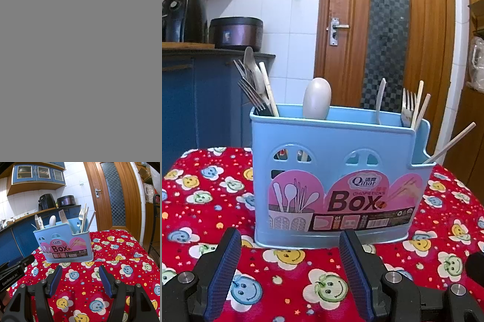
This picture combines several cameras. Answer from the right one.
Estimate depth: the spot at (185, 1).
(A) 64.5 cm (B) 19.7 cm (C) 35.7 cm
A
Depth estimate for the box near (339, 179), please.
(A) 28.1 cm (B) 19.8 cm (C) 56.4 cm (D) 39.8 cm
B
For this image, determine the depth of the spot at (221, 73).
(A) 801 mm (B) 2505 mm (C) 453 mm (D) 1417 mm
A
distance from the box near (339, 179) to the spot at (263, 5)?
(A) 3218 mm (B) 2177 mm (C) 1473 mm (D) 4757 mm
C
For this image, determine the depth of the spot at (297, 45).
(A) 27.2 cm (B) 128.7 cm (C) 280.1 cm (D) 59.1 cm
B
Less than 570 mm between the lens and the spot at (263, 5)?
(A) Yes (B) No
B
